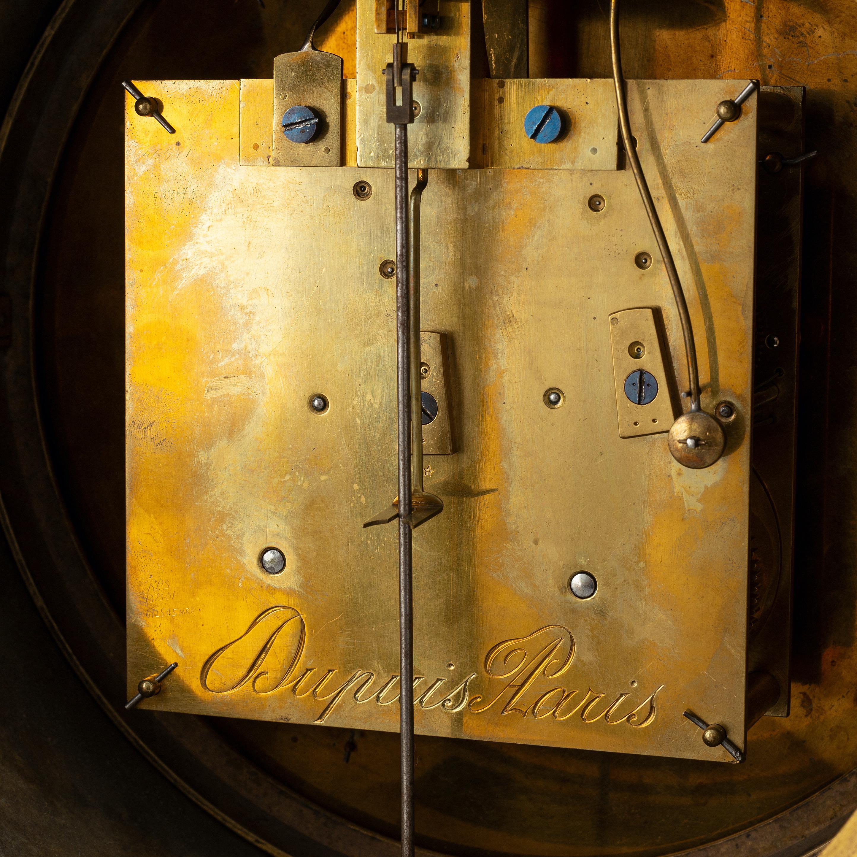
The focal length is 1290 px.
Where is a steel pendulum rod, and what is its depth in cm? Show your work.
Position in the image: (404, 409)
Endpoints: (398, 8), (409, 853)
Span in the image = sqrt((409 - 398)^2 + (853 - 8)^2) = 845 px
Physical span ≈ 17.5 cm
Distance = focal length * physical span / span in the image = 1290 * 17.5 / 845 = 26.7 cm
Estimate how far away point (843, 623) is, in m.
0.309
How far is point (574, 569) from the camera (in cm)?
27.6
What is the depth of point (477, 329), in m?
0.275
